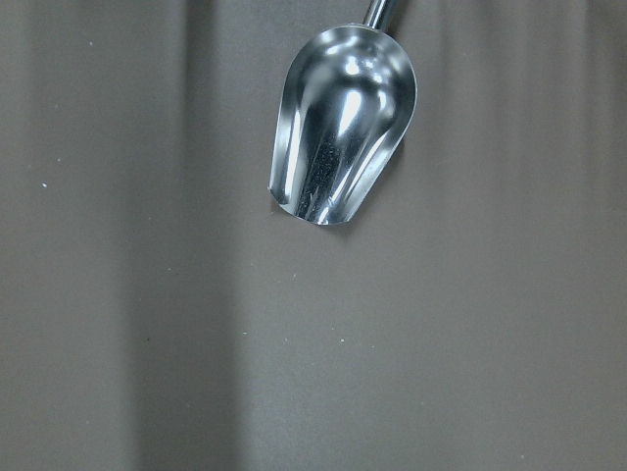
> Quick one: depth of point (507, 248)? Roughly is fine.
The camera is 0.39 meters from point (507, 248).
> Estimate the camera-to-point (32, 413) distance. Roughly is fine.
Somewhere near 0.37 meters.
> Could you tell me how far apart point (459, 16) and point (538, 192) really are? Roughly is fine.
It's about 0.16 meters.
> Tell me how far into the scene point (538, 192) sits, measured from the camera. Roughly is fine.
0.38 meters or so.
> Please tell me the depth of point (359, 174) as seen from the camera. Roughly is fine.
Estimated at 0.35 meters.
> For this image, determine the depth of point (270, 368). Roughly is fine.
0.38 meters or so.
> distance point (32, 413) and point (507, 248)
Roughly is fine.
Somewhere around 0.42 meters.
